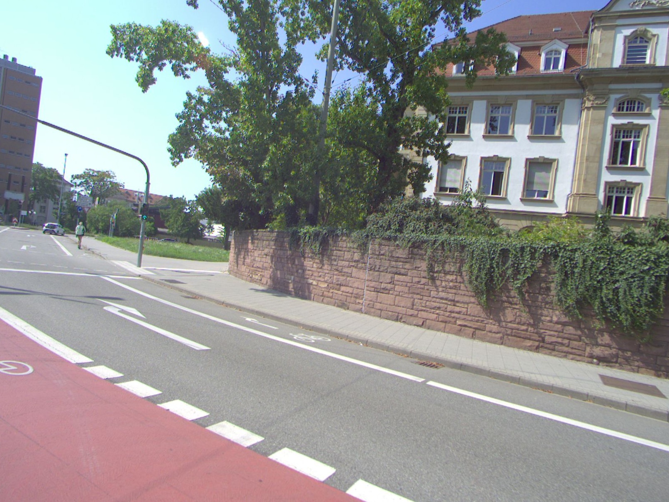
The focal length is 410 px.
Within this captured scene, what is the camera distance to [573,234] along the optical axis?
1101cm

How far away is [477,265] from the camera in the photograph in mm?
10348

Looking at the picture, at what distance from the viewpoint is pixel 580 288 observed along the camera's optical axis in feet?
30.0

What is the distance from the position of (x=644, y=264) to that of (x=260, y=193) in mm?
16123

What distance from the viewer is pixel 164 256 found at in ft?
101

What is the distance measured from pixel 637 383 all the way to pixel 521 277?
9.60ft

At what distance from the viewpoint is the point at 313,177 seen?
15930 millimetres

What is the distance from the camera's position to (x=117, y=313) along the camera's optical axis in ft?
26.5

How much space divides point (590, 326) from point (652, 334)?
1077 millimetres

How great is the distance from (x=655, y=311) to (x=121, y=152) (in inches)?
812

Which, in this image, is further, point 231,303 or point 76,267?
point 76,267

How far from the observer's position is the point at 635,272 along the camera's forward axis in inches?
338

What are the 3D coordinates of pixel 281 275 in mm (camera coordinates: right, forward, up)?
(-2122, 16179, -938)

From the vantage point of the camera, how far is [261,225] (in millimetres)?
21351

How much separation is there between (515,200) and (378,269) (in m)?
21.4

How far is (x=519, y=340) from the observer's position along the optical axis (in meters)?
9.88

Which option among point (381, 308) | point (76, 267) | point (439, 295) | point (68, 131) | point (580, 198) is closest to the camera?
point (439, 295)

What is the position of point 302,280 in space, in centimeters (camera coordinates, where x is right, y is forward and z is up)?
(-115, 1494, -105)

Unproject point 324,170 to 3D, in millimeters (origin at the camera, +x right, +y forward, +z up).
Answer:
(-394, 15997, 2962)

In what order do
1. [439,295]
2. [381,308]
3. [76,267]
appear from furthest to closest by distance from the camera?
[76,267] > [381,308] > [439,295]

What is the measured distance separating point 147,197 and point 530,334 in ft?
60.4

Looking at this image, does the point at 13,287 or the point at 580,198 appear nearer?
the point at 13,287

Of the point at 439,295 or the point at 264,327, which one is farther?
the point at 439,295
